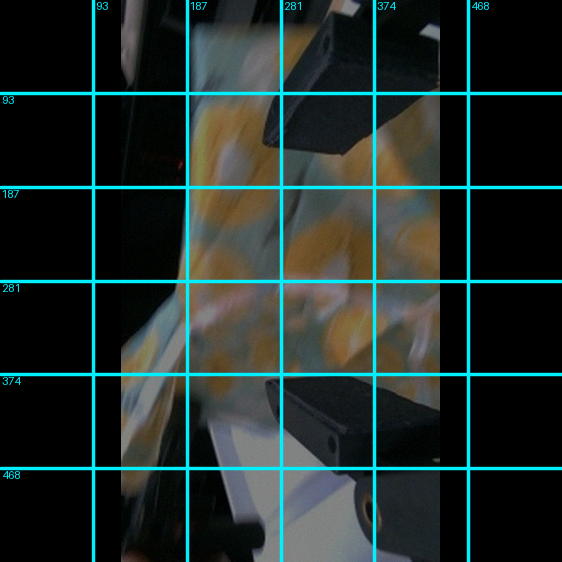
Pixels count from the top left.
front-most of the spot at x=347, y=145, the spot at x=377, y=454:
the spot at x=377, y=454
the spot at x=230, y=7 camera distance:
1460 millimetres
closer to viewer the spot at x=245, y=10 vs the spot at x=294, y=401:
the spot at x=294, y=401
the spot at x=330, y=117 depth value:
88 millimetres
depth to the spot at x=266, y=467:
528 millimetres
